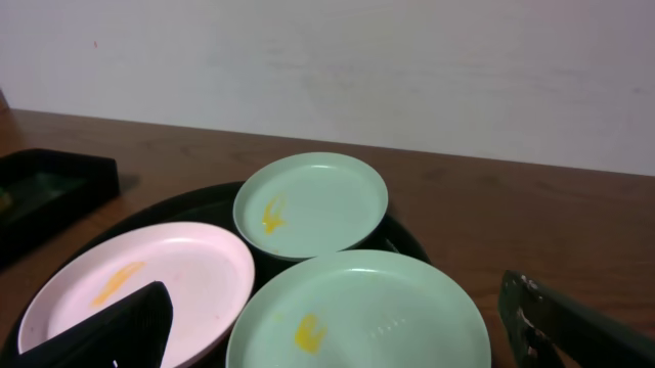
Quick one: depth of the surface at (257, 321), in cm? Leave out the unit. 27.0
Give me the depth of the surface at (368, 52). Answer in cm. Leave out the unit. 53.8
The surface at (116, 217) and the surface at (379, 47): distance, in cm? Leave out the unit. 45.4
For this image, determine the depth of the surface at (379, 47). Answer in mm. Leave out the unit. 529
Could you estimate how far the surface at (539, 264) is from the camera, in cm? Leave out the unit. 34.9
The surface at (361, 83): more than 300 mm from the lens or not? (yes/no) yes
